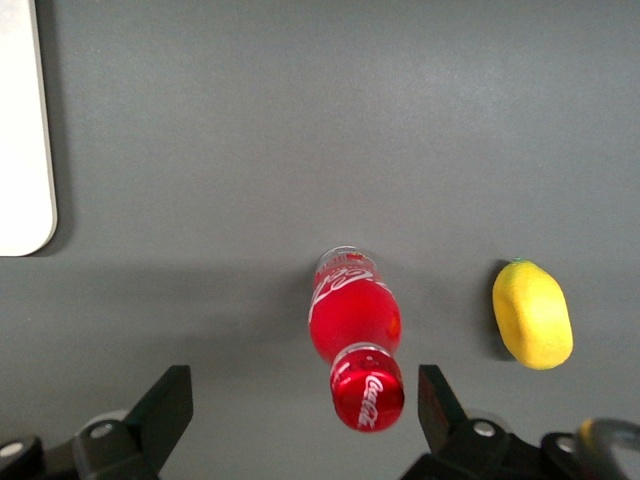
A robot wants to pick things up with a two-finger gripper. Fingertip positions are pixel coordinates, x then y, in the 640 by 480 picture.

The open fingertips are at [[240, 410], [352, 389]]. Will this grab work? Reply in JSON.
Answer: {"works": false, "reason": "finger_hits_object"}

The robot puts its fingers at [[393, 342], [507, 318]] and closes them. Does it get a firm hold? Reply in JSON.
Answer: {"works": false, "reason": "finger_hits_object"}

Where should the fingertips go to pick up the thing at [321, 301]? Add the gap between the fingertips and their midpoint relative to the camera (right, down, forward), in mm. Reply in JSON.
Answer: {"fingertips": [[300, 359], [414, 332]], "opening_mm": 50, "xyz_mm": [14, 45, 165]}

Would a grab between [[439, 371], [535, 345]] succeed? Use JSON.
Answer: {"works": false, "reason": "finger_hits_object"}

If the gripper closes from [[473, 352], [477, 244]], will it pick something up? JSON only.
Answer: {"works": false, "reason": "misses"}

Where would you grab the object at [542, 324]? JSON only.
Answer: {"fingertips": [[475, 324], [575, 297]]}

